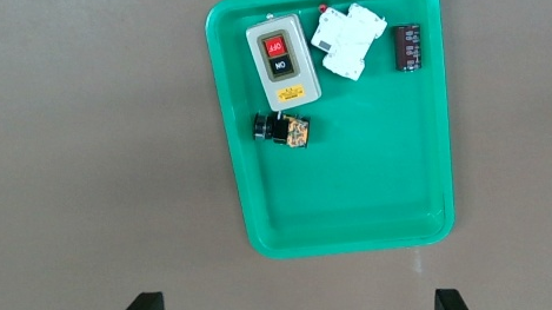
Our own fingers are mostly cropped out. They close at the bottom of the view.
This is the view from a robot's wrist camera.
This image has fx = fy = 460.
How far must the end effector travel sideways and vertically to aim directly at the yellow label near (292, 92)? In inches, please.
1.3 to the left / 2.7 up
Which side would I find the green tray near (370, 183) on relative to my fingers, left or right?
right
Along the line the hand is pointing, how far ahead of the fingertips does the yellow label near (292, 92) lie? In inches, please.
14.2
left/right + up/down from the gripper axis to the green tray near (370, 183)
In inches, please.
2.4 to the right / 1.9 down
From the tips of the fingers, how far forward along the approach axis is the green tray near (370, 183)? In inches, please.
16.8
